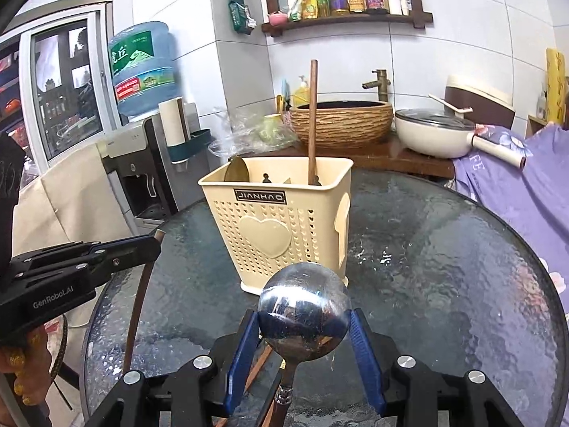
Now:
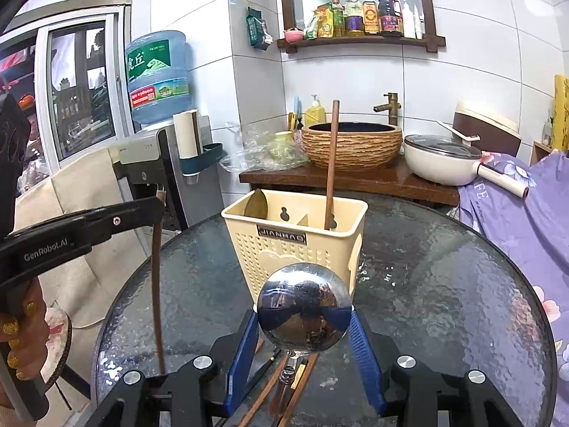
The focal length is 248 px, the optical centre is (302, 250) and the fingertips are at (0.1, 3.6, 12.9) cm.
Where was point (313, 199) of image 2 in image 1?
[295, 161]
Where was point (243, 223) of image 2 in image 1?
[220, 188]
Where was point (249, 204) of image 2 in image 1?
[229, 173]
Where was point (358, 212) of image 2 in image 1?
[342, 168]
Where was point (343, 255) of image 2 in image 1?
[327, 212]
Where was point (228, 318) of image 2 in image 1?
[214, 298]
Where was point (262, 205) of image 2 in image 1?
[243, 173]
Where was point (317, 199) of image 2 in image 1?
[300, 161]
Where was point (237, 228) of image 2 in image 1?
[214, 196]
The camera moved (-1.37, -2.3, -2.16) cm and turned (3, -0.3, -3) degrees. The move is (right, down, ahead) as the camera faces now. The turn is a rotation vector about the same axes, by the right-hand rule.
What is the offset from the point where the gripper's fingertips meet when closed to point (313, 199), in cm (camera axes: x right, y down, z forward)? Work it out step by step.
Same point in image 1: (295, 161)
Lens distortion: too large to triangulate
Depth by eye ≈ 27.5 cm
Right of the camera = (x - centre x) × depth / focal length = (313 - 302) × 27.5 / 248 = 1.2 cm
Down from the camera = (y - centre y) × depth / focal length = (199 - 250) × 27.5 / 248 = -5.7 cm
Offset = (right, down, depth) - fingertips = (1.2, -5.7, 27.5) - (0.1, 3.6, 12.9) = (1.1, -9.3, 14.6) cm
Between the fingers? no
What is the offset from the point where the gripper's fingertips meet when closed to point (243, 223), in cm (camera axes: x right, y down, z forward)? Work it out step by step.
Same point in image 1: (220, 188)
Lens distortion: too large to triangulate
Depth by eye ≈ 24.7 cm
Right of the camera ≈ -6.0 cm
Down from the camera ≈ -2.8 cm
Offset = (right, down, depth) - fingertips = (-6.0, -2.8, 24.7) - (0.1, 3.6, 12.9) = (-6.1, -6.4, 11.8) cm
Between the fingers? no
